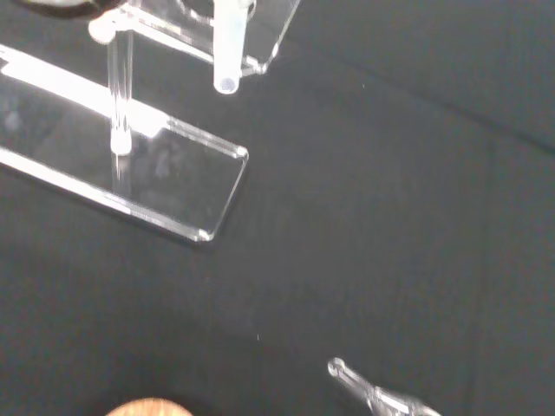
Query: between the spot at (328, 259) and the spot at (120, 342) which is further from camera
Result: spot at (328, 259)
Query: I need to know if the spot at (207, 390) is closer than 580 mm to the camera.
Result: yes
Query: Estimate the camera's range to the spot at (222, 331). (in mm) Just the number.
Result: 395
